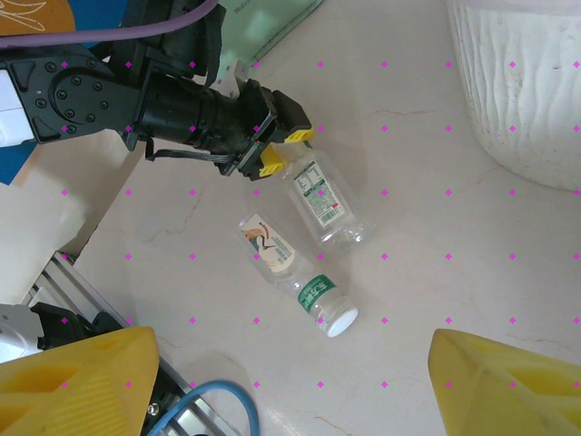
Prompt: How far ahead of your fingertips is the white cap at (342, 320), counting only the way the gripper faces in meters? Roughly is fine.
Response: Looks like 0.19 m.

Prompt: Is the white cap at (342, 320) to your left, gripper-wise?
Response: no

